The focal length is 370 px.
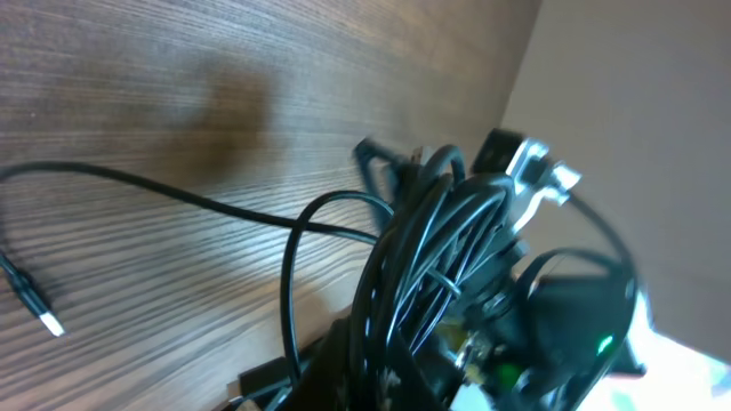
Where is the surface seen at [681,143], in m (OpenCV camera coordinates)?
(0.589, -0.118, 0.684)

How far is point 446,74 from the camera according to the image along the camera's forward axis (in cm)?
48.9

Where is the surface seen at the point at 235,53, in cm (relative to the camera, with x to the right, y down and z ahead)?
(-7.9, -9.3, 22.3)

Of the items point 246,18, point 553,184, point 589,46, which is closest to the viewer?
point 246,18

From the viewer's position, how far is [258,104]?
0.251 m

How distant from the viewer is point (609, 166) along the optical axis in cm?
74.7

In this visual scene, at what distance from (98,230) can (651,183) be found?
87.3 centimetres

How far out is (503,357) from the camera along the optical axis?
0.294m

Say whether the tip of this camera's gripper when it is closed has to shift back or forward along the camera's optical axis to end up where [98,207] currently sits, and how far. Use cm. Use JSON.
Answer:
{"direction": "forward", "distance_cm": 9.4}

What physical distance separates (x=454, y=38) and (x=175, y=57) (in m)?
0.371

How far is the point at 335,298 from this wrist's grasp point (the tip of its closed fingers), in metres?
0.376

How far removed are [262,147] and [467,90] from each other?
1.371 feet

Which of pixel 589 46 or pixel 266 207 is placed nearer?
pixel 266 207

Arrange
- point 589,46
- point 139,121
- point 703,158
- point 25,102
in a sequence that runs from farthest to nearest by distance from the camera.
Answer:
point 589,46 → point 703,158 → point 139,121 → point 25,102

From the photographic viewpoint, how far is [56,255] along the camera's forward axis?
182mm

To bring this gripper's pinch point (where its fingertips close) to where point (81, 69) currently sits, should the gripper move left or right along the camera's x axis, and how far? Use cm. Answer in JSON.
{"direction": "left", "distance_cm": 12.5}

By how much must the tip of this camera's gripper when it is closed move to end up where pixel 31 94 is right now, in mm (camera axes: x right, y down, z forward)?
(-137, -80, 56)

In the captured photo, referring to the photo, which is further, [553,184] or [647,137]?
[647,137]

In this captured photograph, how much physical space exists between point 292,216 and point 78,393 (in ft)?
0.607

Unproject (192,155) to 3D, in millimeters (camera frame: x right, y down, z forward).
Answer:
(-106, -31, 224)

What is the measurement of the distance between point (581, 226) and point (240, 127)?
782mm

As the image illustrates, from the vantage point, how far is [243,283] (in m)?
0.308

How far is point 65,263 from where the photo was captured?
18.7 centimetres

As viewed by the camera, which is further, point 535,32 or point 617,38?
point 535,32

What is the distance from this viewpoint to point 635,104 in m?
0.711

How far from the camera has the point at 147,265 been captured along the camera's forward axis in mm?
226

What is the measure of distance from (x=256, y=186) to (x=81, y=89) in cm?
12.8
